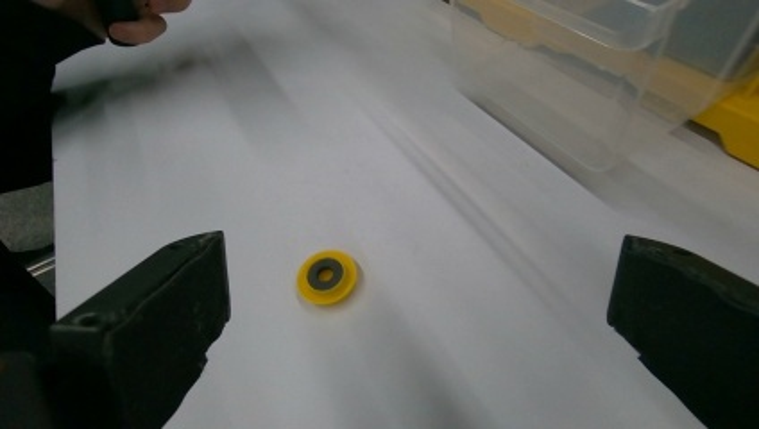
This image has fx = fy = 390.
Query: The small yellow wheel: how wide?
A) 30 mm
B) 16 mm
Result: A)
Query: Say the depth of the small yellow wheel.
A) 195 mm
B) 126 mm
C) 81 mm
Result: A)
